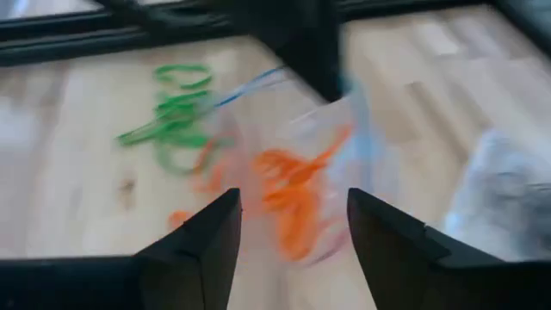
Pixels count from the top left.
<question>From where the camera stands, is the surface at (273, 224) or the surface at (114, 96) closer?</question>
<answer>The surface at (273, 224)</answer>
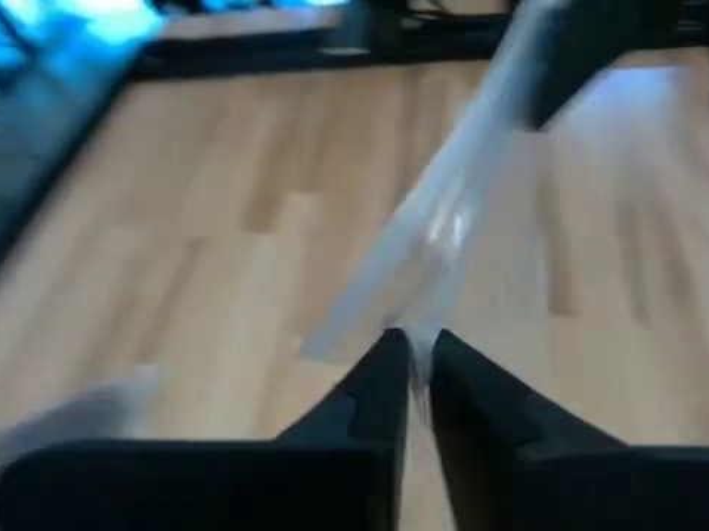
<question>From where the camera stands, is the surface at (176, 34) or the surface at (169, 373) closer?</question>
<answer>The surface at (169, 373)</answer>
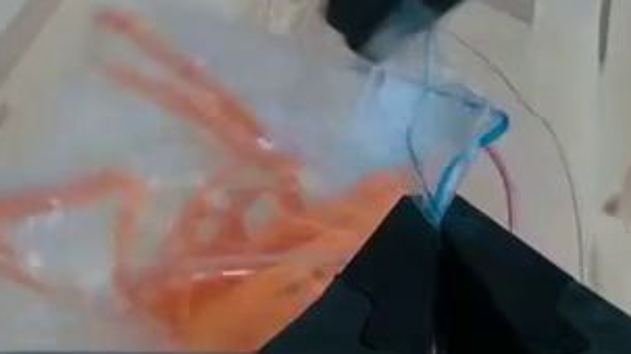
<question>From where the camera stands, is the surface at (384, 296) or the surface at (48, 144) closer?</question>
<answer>The surface at (384, 296)</answer>
